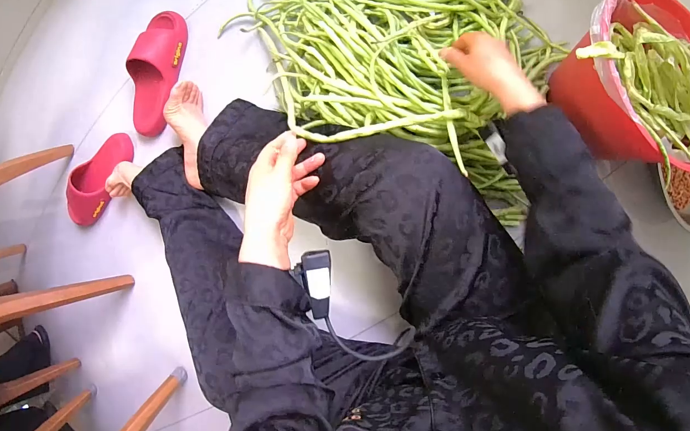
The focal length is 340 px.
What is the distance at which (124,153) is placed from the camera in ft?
2.098

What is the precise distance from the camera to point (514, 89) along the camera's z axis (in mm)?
302

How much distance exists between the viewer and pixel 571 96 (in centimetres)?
39.8

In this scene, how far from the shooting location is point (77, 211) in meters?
0.654

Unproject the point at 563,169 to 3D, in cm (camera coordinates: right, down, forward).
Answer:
(19.7, -4.6, 26.1)

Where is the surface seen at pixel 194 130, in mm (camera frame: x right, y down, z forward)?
(-259, -149, 532)

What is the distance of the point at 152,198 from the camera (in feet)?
1.818

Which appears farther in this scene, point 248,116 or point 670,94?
point 248,116

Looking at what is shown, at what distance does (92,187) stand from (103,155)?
80mm

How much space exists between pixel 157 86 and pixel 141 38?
5.14 inches

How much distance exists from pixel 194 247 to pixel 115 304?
15.92 inches

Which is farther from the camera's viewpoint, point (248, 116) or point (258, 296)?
point (248, 116)

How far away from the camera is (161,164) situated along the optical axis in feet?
1.855

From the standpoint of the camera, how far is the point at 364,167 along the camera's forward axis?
1.233ft

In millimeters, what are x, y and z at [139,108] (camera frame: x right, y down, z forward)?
(-434, -232, 598)

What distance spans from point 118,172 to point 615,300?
77.8cm

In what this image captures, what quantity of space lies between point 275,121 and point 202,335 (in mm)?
359

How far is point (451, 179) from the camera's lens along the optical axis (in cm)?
35.8

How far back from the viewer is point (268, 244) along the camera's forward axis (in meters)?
0.327

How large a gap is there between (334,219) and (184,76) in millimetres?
480
